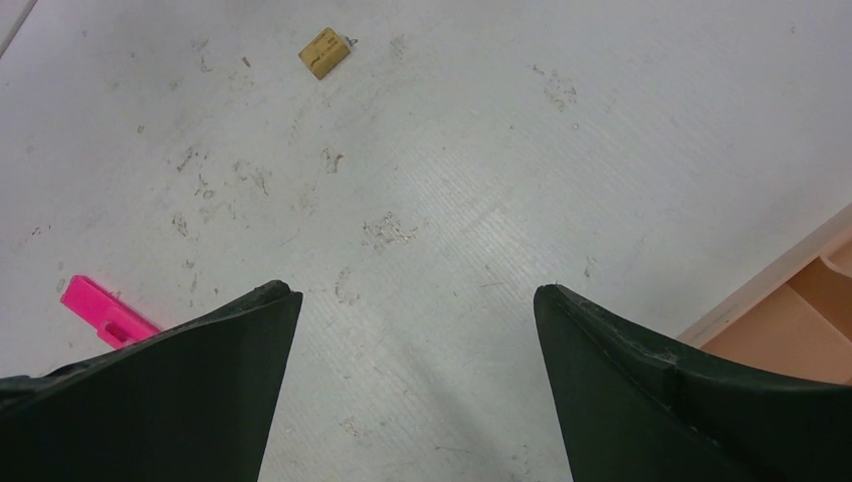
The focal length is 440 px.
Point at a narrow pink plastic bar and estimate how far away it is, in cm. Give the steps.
Pixel: (123, 326)
Edge pixels: (96, 330), (118, 300)
Span in the image = √((118 − 96)² + (330 − 300)²) = 37 px
Physical span ≈ 2.7 cm
Distance = focal length × physical span / span in the image = 440 × 2.7 / 37 = 32.1 cm
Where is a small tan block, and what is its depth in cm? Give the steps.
Pixel: (327, 50)
Edge pixels: (308, 67), (341, 37)
Span in the image = √((341 − 308)² + (67 − 37)²) = 45 px
Physical span ≈ 3.2 cm
Distance = focal length × physical span / span in the image = 440 × 3.2 / 45 = 31.3 cm
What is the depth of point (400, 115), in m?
0.307
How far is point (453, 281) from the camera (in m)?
0.274
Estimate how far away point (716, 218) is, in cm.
24.3
